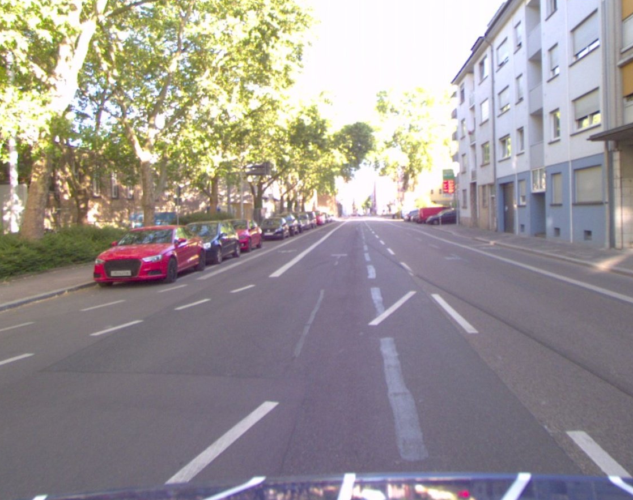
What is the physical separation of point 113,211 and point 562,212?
43.2m

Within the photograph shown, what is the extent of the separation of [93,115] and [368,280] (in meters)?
34.6

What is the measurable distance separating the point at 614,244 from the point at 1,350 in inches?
678

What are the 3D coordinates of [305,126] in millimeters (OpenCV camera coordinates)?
(-526, -7819, 32015)

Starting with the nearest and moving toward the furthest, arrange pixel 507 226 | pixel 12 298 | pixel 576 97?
pixel 12 298, pixel 576 97, pixel 507 226

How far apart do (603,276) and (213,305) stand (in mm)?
9463

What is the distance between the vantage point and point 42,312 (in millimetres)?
10399

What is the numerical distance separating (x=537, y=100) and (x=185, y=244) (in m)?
18.7

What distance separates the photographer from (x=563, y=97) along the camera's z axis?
2040cm

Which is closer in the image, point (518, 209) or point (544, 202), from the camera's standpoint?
point (544, 202)

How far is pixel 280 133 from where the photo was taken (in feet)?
112

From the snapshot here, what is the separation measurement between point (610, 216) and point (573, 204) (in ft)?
11.8

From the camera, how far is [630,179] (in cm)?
1598

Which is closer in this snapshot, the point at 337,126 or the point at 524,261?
the point at 524,261

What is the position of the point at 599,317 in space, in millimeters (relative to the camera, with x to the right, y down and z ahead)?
(4427, 1036, 7796)

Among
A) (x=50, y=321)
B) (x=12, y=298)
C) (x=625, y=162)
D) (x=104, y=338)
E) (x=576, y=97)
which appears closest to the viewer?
(x=104, y=338)

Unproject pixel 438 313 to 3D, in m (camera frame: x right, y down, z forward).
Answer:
(2.02, 1.01, 8.29)

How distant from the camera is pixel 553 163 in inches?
865

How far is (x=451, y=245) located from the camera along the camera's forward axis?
23.6 metres

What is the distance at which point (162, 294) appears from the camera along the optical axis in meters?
12.0

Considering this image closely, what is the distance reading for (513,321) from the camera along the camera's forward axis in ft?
25.0

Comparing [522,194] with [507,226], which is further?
[507,226]

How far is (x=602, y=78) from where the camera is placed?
1703 cm
